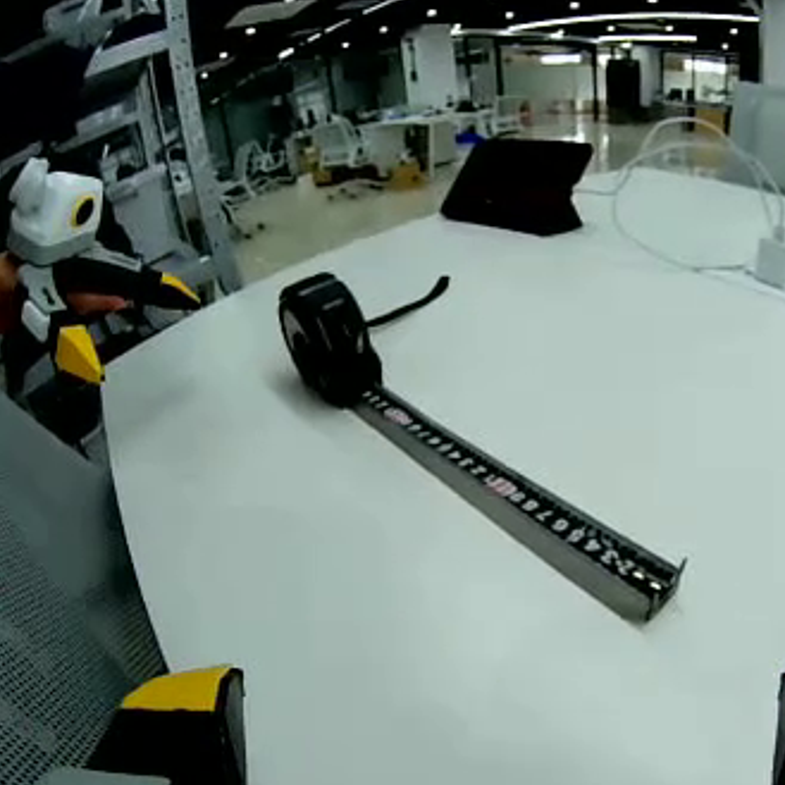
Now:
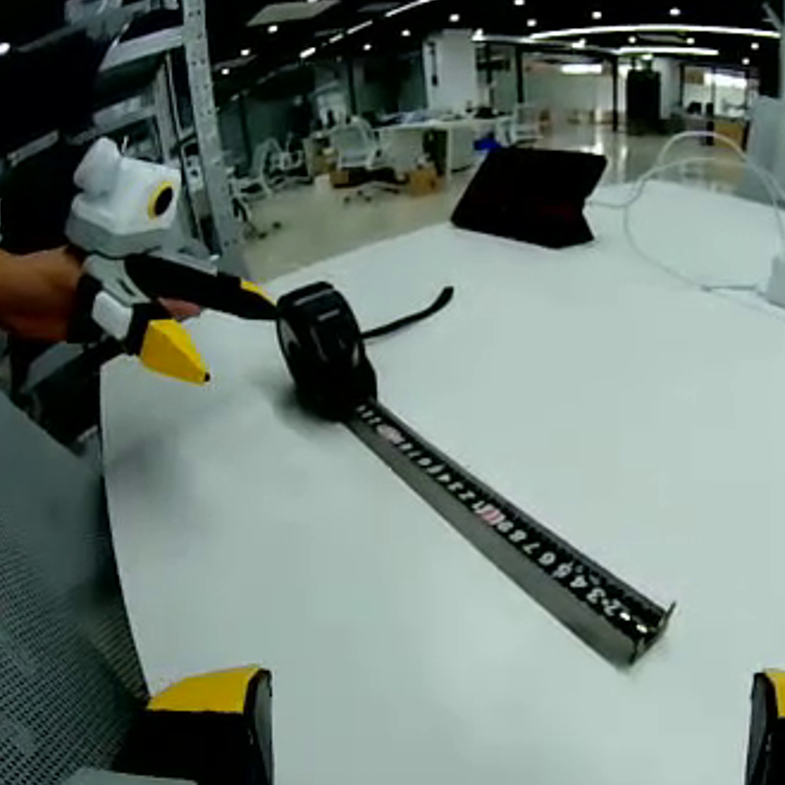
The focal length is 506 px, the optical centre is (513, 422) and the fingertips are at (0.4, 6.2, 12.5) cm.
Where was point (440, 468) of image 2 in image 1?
[449, 446]
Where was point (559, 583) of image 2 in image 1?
[573, 547]
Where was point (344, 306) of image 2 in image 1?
[348, 295]
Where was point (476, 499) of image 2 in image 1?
[487, 473]
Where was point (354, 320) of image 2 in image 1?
[358, 309]
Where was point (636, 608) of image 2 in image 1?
[650, 566]
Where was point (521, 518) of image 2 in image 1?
[532, 489]
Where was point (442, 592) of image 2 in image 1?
[449, 572]
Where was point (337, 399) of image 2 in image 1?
[343, 386]
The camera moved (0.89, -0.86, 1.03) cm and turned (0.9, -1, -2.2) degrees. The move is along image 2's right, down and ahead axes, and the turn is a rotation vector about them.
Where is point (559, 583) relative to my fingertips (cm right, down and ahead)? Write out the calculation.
Same point in image 1: (573, 547)
Lens distortion: too large to triangulate
Depth: about 21.7 cm
Right of the camera: about 2.1 cm
Down from the camera: about 7.2 cm
Offset = (right, down, depth) - fingertips = (2.1, 7.2, 21.7) - (0.4, 6.2, 12.5) = (1.7, 1.0, 9.2) cm
If I closed now, would that point be between the fingertips? no
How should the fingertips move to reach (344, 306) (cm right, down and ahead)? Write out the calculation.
Same point in image 1: (348, 295)
Lens distortion: small
With the camera's turn undone = (348, 295) rotated by (-0.9, 1, 2.2) degrees = (363, 298)
Shift in x = 363 - 344 = 19 px
Pixels from centre = 363 - 513 = -150 px
Depth = (focal length * move right - pixels from centre * move ahead) / shift = (506 * 0.89 - (-150) * 1.03) / 19 = (450.34 - (-154.5)) / 19 = 604.84 / 19 = 31.8 cm
Right of the camera: about -11.2 cm
Down from the camera: about -7.8 cm
Offset = (right, down, depth) - fingertips = (-11.2, -7.8, 31.8) - (0.4, 6.2, 12.5) = (-11.6, -14.0, 19.3) cm
If I closed now, would that point be between the fingertips? no
